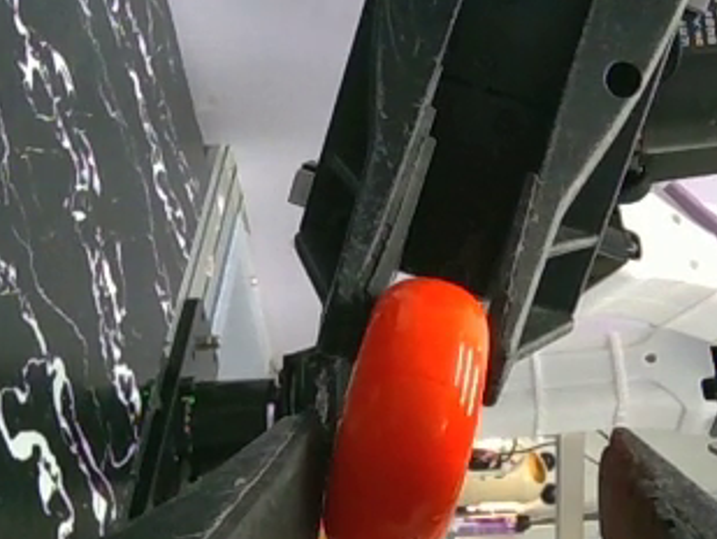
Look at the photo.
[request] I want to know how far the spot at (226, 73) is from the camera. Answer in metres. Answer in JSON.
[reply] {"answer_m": 0.746}
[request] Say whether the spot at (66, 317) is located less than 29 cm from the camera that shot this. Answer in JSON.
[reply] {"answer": false}
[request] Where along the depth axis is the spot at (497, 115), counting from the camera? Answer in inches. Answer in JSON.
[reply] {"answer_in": 8.7}
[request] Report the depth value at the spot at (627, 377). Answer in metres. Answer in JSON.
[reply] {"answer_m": 0.524}
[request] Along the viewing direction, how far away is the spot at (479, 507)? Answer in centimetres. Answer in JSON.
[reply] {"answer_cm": 305.3}
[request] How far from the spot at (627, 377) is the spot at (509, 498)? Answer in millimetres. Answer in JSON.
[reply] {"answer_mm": 2636}
